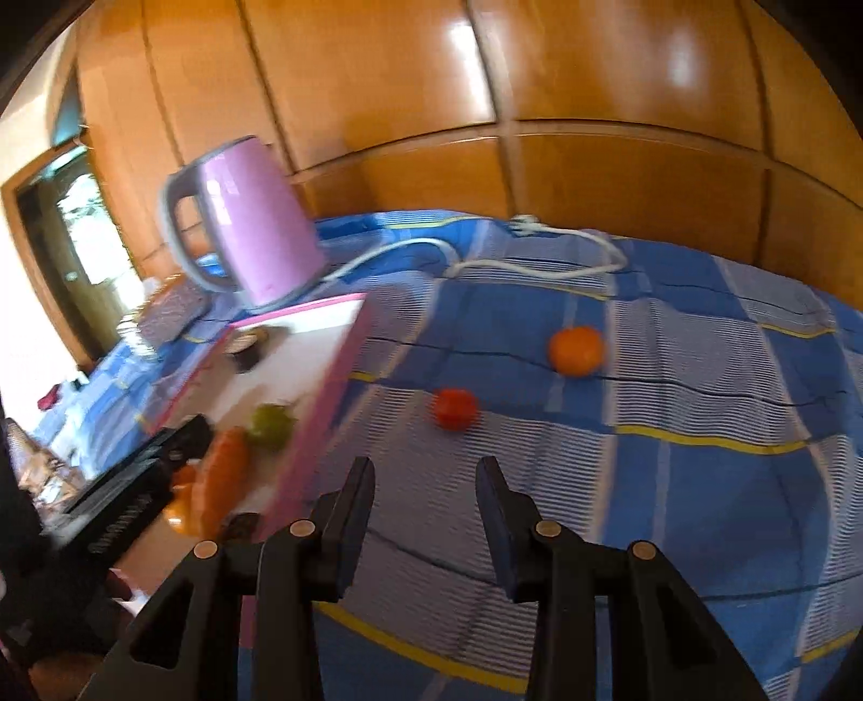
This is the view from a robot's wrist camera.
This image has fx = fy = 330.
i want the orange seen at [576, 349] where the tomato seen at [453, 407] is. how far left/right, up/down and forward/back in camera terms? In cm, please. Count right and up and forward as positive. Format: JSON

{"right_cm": -8.4, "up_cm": -3.7, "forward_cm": -0.5}

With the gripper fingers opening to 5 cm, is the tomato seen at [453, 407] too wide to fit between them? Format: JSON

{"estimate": false}

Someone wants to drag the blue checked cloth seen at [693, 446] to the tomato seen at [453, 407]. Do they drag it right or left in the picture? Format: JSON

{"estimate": "left"}

